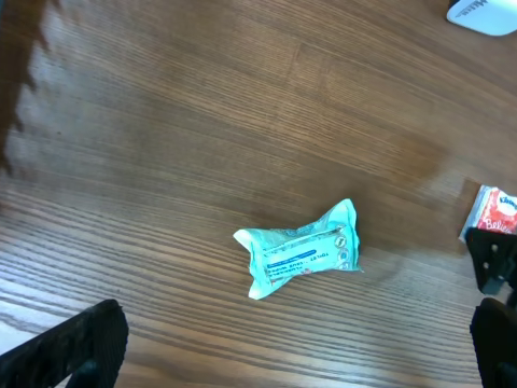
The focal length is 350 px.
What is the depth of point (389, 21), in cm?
37.7
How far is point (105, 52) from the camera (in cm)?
31.1
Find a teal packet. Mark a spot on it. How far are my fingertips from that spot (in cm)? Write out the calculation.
Where the fingertips would meet: pixel (298, 318), depth ≈ 9.5 cm
Teal packet: pixel (313, 248), depth ≈ 33.6 cm
Forward = object depth - fingertip depth = 33.6 - 9.5 = 24.1 cm
Right of the fingertips ≈ 1.2 cm
Down from the fingertips ≈ 1.8 cm
Straight-line distance = √(forward² + right² + down²) = √(24.1² + 1.2² + 1.8²) = 24.2 cm
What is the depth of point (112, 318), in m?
0.09
